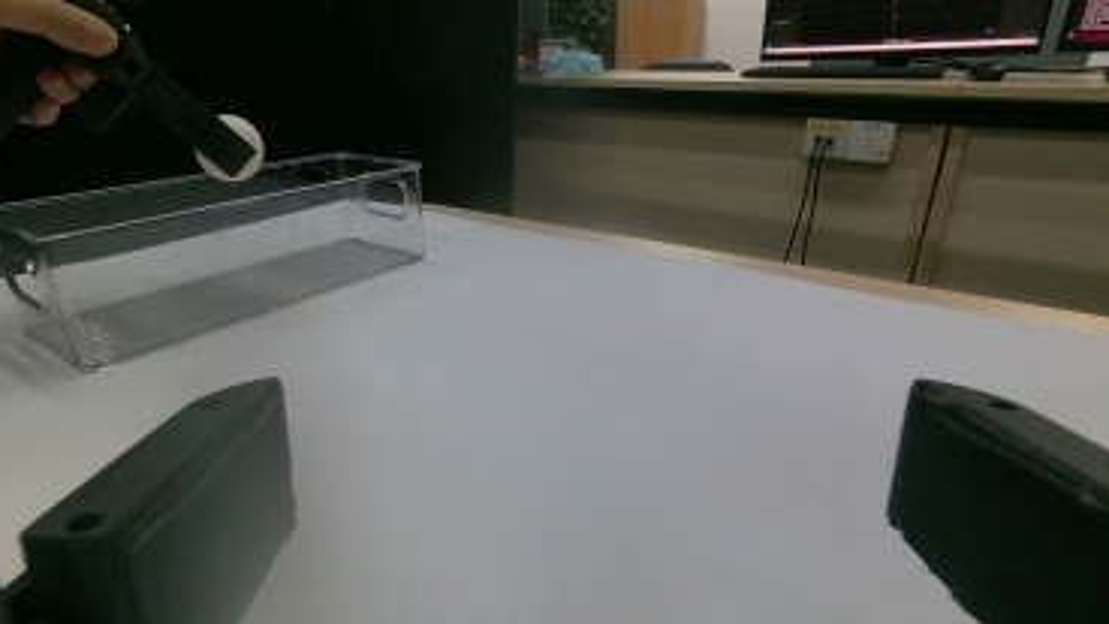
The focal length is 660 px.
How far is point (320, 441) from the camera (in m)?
0.282
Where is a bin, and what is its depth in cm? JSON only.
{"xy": [197, 248], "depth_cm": 36.7}
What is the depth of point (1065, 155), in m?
1.227
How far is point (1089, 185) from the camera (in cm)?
121.9
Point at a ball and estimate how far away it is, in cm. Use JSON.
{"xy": [248, 134], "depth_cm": 39.9}
